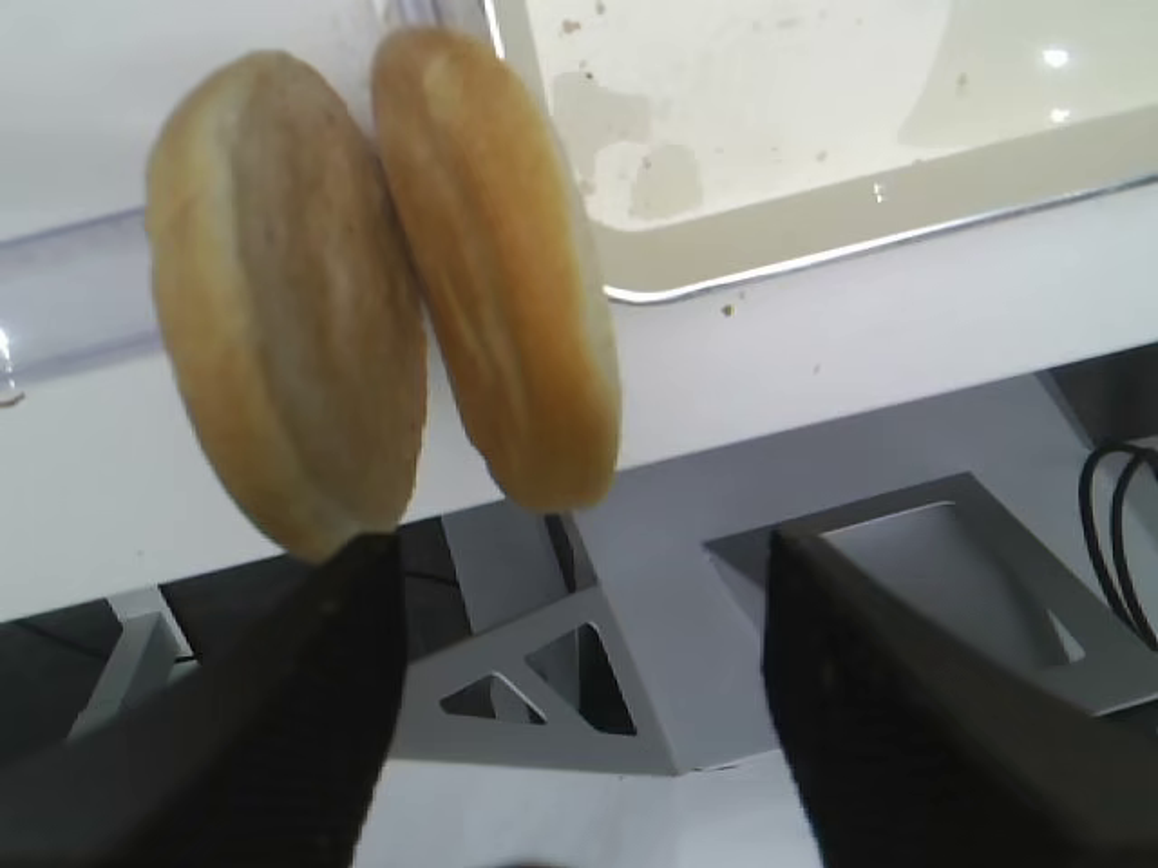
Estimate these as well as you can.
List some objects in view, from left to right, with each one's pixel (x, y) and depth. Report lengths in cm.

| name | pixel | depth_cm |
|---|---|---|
| clear plastic container | [87, 89] | 19.7 |
| gray metal frame | [142, 662] | 105.0 |
| bread roll | [286, 299] | 14.1 |
| gray metal frame | [424, 731] | 30.4 |
| bread roll | [489, 207] | 13.2 |
| clear plastic container | [719, 141] | 21.9 |
| gray metal frame | [1115, 671] | 31.4 |

